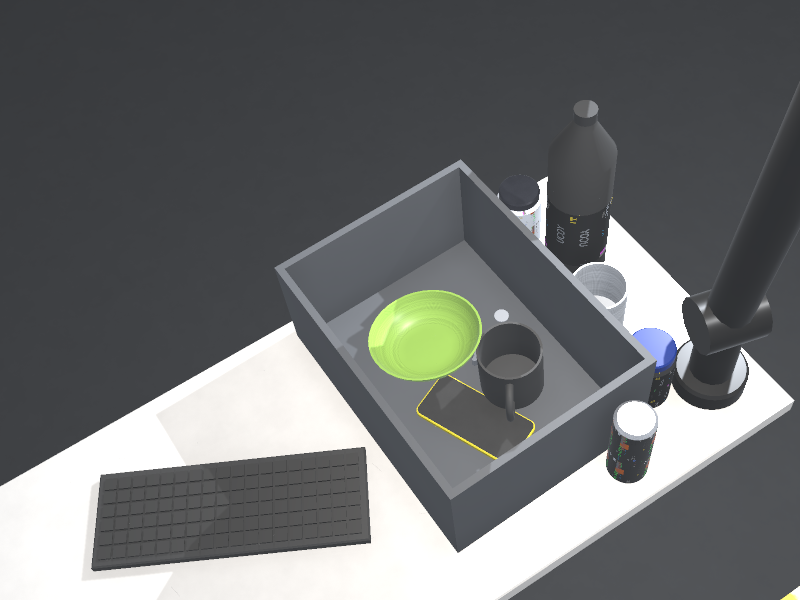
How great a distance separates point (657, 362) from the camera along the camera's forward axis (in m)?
1.29

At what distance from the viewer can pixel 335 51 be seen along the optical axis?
3.07m

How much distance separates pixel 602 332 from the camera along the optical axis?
1300 mm

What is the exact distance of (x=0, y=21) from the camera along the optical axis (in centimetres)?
329.6

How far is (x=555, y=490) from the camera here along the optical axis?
1332 mm

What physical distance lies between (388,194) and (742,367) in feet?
4.97

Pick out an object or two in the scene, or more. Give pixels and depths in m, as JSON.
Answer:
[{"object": "phone", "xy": [473, 418], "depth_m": 1.387}, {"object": "bottle", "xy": [580, 189], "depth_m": 1.333}]

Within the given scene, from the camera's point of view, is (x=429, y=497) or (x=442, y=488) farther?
(x=429, y=497)

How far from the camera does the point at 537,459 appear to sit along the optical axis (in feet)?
4.03

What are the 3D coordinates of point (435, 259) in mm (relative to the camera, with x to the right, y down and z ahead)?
(53, -60, 1548)

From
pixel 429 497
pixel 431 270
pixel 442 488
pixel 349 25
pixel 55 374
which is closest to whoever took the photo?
pixel 442 488

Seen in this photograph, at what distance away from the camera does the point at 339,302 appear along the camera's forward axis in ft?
4.87

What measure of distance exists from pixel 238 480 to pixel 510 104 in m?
1.79

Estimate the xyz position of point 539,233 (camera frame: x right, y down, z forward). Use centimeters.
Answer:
(20.6, -9.8, 153.3)

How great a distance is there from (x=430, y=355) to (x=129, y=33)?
2.22 m

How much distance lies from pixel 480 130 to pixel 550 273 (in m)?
1.56

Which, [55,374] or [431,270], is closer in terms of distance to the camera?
[431,270]

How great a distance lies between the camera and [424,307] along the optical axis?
55.67 inches
